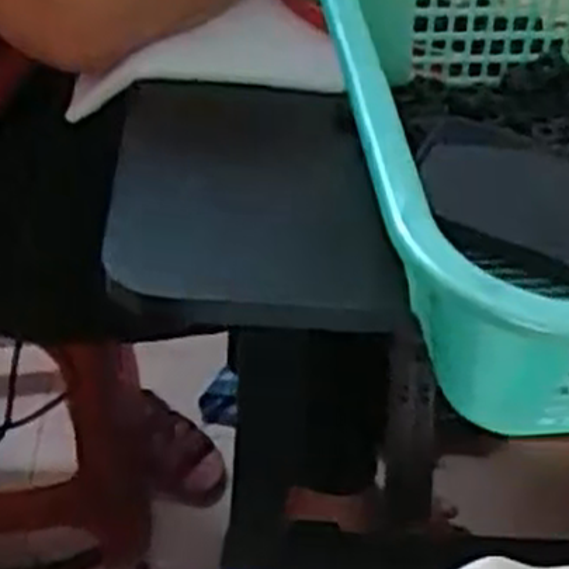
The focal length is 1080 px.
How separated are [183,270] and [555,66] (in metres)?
0.248

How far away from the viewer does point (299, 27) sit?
644mm

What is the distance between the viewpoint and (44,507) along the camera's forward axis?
3.874ft

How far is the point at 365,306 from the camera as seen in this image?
1.593 feet

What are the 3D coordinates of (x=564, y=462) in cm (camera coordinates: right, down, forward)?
(35.3, 22.6, 135.6)

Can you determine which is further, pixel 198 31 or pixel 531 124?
pixel 198 31

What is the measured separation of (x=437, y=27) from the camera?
58.3cm

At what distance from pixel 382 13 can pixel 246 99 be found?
9.3 cm

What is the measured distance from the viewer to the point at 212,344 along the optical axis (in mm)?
1704

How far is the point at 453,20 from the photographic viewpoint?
0.578 metres

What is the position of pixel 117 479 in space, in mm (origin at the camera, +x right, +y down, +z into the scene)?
(-207, 242, 1315)

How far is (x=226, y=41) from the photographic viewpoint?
2.036 feet

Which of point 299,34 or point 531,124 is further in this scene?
point 299,34

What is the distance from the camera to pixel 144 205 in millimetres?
511

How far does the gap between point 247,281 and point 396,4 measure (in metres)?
0.182

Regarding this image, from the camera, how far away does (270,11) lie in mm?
646

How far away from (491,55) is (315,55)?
99 mm

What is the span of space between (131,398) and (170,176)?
0.938m

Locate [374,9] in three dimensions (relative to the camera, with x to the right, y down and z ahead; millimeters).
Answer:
(47, -143, 571)

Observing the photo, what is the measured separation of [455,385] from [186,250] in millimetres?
151
